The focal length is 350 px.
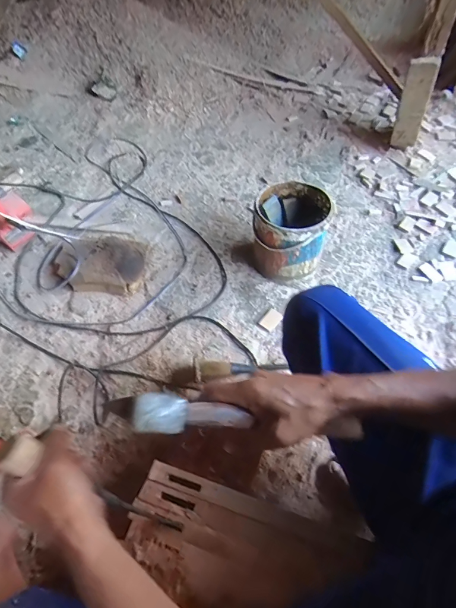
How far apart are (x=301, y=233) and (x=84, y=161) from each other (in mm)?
856

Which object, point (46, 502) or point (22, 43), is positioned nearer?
point (46, 502)

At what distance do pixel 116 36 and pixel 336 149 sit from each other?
961 millimetres

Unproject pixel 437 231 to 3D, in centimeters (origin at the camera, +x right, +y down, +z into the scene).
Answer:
(60.4, -21.0, 101.8)

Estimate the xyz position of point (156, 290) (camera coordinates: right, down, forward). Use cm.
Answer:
(-18.6, -3.6, 91.9)

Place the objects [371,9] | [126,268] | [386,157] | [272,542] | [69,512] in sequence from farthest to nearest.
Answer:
[371,9], [386,157], [126,268], [272,542], [69,512]

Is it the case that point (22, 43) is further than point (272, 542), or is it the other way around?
point (22, 43)

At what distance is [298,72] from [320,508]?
151.6 cm

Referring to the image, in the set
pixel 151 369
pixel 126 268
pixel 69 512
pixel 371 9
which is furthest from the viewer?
pixel 371 9

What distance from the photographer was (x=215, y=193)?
112.4 centimetres

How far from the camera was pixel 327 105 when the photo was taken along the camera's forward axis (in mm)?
1324

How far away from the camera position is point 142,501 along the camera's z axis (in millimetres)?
536

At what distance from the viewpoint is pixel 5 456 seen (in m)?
0.35

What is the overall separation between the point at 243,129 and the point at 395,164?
54.7 cm

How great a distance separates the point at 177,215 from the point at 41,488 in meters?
0.85

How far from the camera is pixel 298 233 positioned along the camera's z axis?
76.9 centimetres

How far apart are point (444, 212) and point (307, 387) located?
37.62 inches

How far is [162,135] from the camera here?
1284 mm

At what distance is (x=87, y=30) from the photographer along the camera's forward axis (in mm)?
1388

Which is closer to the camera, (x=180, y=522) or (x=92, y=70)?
(x=180, y=522)

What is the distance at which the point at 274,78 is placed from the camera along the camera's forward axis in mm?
1415

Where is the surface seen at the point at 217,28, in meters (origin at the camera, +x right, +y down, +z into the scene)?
(-0.045, -1.133, 1.452)

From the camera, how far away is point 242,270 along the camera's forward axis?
0.95 metres
